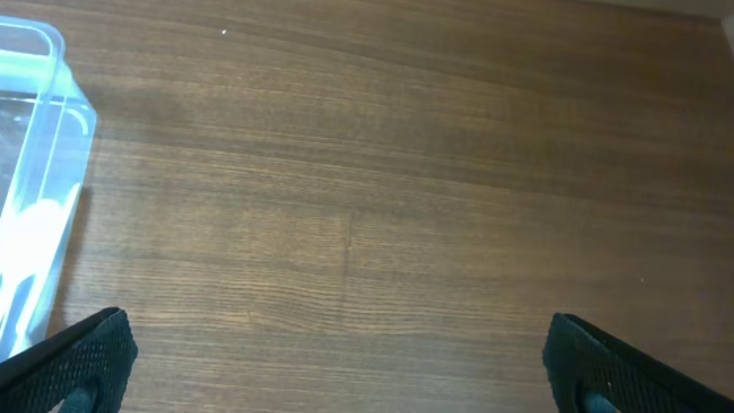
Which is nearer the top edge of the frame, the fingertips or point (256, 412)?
The fingertips.
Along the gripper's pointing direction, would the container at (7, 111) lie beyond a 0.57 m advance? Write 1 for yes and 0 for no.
0
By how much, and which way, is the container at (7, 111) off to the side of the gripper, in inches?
11.3 in to the left.
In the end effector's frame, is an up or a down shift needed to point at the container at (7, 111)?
Down.
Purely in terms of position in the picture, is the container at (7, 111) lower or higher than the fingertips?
Higher.
